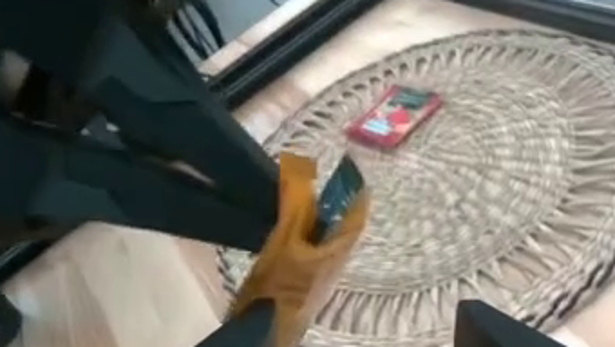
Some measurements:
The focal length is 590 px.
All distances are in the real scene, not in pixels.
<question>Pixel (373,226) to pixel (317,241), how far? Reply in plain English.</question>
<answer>A straight line from pixel (373,226) to pixel (317,241) would be 0.341 meters long.</answer>
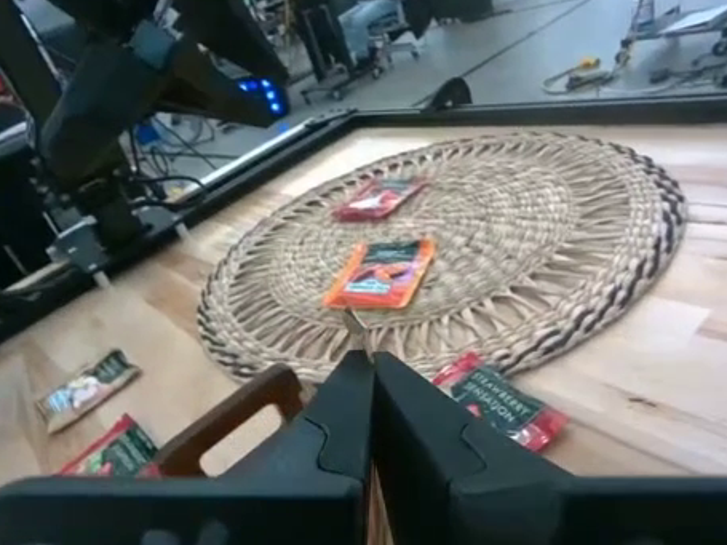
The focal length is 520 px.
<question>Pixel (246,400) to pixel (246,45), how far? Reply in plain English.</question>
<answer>A straight line from pixel (246,400) to pixel (246,45) would be 0.207 meters long.</answer>
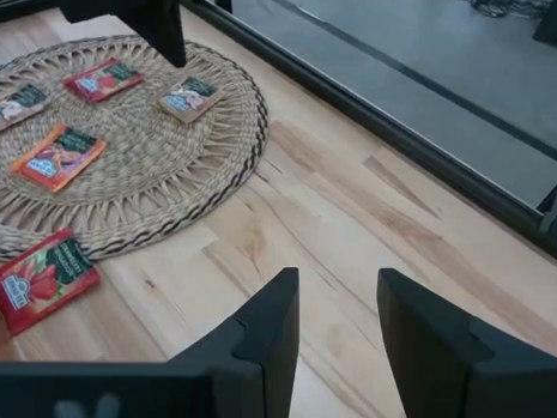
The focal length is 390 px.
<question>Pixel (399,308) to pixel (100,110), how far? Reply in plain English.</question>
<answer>A straight line from pixel (399,308) to pixel (100,110) would be 0.474 meters long.</answer>
